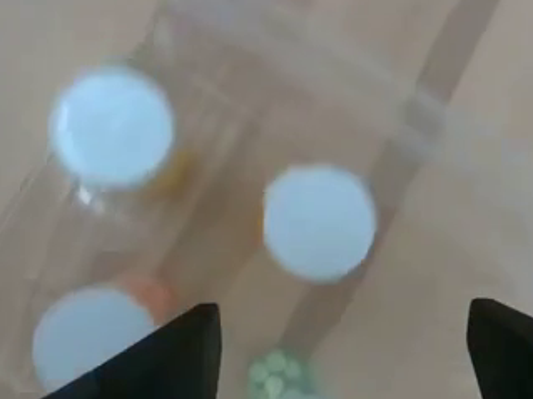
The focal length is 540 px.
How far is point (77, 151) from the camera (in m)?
0.12
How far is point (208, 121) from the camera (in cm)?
18.5
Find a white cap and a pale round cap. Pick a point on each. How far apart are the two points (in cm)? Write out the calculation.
White cap: pixel (318, 226), depth ~ 12.6 cm
Pale round cap: pixel (96, 323), depth ~ 11.9 cm
Difference across the image ~ 5.4 cm
Depth difference = 12.6 - 11.9 = 0.7 cm
Straight-line distance = sqrt(difference across the image**2 + depth difference**2) = sqrt(5.4**2 + 0.7**2) = 5.4 cm
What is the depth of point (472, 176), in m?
0.20
